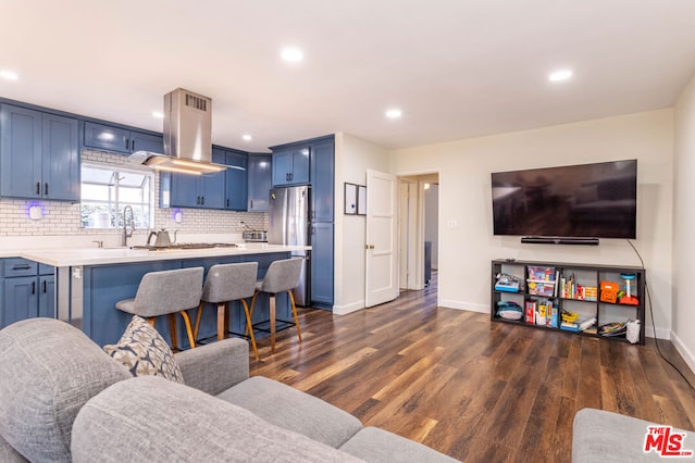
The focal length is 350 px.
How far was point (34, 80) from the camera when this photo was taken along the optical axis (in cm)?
307

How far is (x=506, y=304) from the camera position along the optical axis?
14.4ft

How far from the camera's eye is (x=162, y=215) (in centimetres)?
513

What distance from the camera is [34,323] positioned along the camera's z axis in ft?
3.40

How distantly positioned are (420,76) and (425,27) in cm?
70

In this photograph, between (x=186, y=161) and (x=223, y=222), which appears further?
(x=223, y=222)

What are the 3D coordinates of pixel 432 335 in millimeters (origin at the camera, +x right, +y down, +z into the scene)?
(921, 1126, 3756)

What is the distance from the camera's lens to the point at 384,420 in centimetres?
210

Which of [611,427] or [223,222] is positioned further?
[223,222]

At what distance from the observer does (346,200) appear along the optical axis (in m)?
4.70

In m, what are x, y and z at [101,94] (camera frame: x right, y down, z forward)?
(-2.37, -1.33, 3.35)

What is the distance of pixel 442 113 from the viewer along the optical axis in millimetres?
3824

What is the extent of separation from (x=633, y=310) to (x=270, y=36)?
4.50 metres

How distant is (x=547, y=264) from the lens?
13.2 ft

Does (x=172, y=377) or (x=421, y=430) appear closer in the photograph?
(x=172, y=377)

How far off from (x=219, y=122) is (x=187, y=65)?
152 centimetres

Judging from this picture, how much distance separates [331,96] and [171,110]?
4.97ft

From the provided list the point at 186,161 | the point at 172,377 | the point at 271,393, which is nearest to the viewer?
the point at 172,377

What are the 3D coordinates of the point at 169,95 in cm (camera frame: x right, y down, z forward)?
(-170, -130, 330)

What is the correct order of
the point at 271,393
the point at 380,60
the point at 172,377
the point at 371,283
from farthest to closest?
the point at 371,283 > the point at 380,60 > the point at 271,393 > the point at 172,377

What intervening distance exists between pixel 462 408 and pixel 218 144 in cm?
488

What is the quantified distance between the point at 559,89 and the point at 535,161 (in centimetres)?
138

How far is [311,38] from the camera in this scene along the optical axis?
2.36 metres
